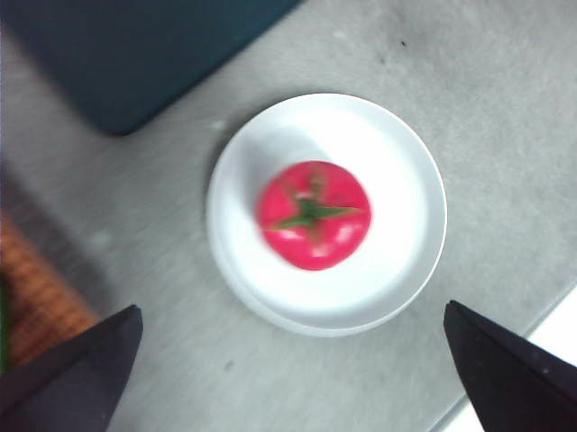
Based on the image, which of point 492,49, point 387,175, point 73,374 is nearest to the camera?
point 73,374

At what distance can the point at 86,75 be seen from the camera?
31.1cm

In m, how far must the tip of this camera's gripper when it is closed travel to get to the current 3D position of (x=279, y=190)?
0.167

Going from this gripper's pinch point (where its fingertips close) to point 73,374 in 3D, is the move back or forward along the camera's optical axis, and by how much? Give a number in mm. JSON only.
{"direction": "back", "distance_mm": 33}

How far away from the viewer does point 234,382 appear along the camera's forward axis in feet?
1.043

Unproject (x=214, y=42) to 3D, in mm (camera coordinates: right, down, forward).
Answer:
(-64, -137, 323)

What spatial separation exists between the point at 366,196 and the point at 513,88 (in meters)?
0.182

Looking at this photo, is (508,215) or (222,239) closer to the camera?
(222,239)

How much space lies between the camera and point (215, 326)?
0.318 meters

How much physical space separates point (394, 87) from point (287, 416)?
0.920ft

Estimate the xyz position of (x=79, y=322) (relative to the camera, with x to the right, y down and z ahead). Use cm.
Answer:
(-13.1, 6.5, 25.1)

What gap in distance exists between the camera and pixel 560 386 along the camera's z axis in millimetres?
76

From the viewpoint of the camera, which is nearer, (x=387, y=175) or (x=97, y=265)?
(x=97, y=265)

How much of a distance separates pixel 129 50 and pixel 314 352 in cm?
27.6

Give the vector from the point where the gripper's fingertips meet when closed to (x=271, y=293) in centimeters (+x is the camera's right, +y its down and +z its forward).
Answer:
(-1.9, 3.1, 19.6)

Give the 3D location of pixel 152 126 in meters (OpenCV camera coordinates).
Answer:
(-0.111, -0.070, 0.319)

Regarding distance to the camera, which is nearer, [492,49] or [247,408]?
[247,408]

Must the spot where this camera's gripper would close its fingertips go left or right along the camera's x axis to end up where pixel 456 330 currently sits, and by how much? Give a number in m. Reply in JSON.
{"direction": "right", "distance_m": 0.043}

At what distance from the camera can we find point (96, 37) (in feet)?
1.030

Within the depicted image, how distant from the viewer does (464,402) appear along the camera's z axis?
13.32 inches

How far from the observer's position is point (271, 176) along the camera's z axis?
325 mm

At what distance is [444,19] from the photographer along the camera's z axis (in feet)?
1.155

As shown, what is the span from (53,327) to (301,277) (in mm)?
183

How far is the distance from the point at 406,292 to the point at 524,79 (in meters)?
0.215

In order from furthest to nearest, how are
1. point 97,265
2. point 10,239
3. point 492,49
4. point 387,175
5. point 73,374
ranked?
point 492,49 → point 387,175 → point 97,265 → point 10,239 → point 73,374

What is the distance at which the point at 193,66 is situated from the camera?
0.321 metres

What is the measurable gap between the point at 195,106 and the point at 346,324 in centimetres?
20.8
